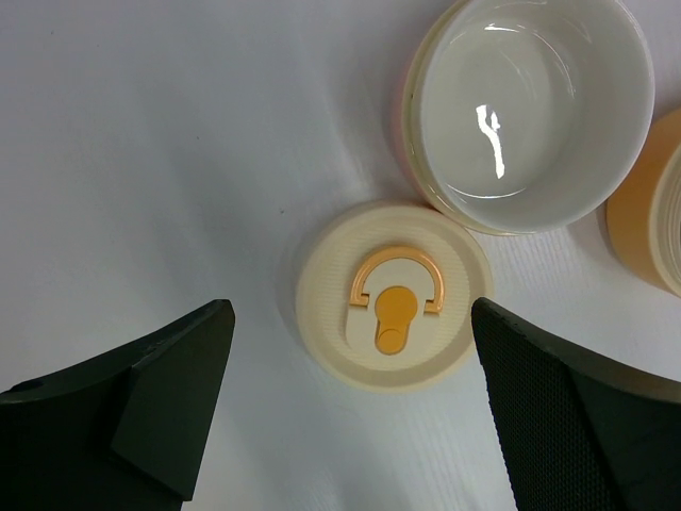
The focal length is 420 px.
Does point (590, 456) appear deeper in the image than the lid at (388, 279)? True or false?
false
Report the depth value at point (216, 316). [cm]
approximately 13.3cm
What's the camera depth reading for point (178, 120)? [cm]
approximately 21.7cm
